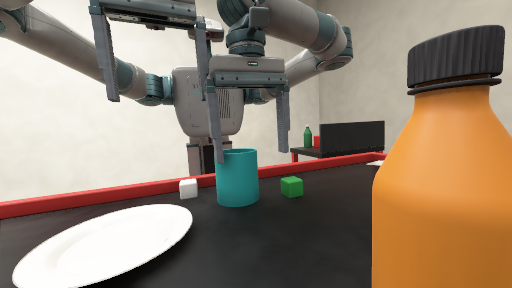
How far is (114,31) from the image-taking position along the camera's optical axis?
3153 mm

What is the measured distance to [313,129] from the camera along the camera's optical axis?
468.3 centimetres

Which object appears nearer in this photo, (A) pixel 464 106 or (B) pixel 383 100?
(A) pixel 464 106

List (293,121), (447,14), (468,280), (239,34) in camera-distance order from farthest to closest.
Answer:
1. (293,121)
2. (447,14)
3. (239,34)
4. (468,280)

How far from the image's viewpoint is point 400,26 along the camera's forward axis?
9.325 ft

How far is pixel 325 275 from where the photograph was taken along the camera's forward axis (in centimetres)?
18.1

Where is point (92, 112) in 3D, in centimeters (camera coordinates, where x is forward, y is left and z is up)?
(312.3, 271.6, 52.3)

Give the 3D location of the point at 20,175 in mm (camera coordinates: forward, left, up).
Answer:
(2869, 3593, -481)

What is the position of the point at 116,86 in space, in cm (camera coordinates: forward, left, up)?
(29.0, 21.5, 8.9)

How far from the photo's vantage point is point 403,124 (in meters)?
2.916

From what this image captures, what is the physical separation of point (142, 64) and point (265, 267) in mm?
4025

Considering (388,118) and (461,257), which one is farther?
(388,118)

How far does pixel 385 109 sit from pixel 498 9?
4.902ft

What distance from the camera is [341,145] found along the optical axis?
1.343 meters

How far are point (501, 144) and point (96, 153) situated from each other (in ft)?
13.713

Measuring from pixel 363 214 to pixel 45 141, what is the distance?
4361mm

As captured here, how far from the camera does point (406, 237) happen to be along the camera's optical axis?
8.1 cm

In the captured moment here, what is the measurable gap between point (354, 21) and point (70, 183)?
5.763 meters

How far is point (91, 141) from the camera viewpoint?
10.318 feet

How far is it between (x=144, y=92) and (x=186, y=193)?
481 millimetres

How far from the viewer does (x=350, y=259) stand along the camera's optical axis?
0.201m

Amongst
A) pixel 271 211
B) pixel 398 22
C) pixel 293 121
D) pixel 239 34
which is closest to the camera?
pixel 239 34

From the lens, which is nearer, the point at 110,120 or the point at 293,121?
the point at 110,120
